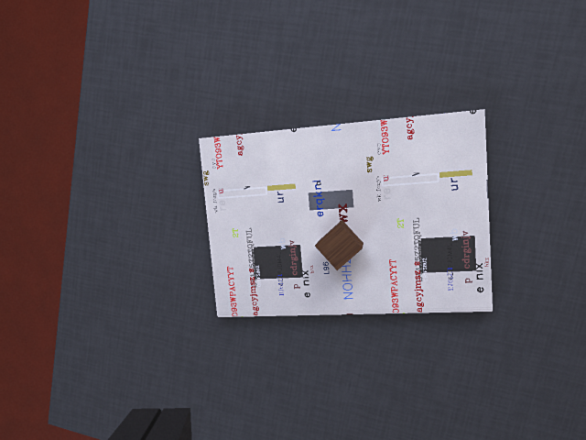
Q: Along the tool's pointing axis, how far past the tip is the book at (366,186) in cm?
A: 24.9
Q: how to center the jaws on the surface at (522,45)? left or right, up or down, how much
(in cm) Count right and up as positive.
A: (17.6, 12.3)
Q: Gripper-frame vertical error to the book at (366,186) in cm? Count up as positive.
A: 2.9
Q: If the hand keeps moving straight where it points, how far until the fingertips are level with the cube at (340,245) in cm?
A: 22.9
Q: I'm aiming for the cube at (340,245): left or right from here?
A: right
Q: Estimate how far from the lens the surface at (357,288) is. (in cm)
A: 33.9
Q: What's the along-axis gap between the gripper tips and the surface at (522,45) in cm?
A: 24.2
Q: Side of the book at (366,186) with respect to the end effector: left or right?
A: right
